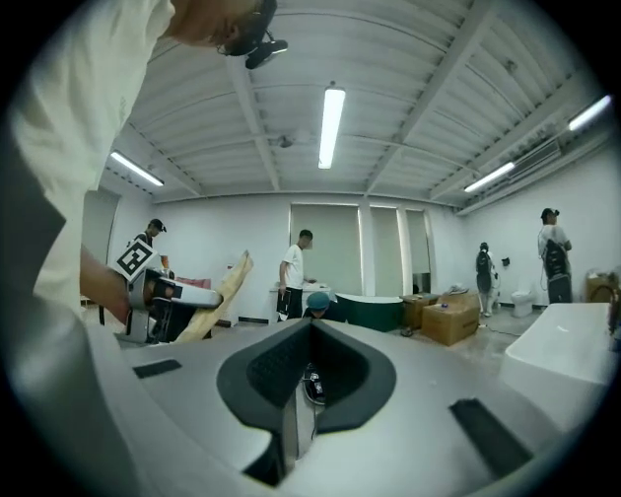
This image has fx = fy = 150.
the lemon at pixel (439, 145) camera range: lemon not visible
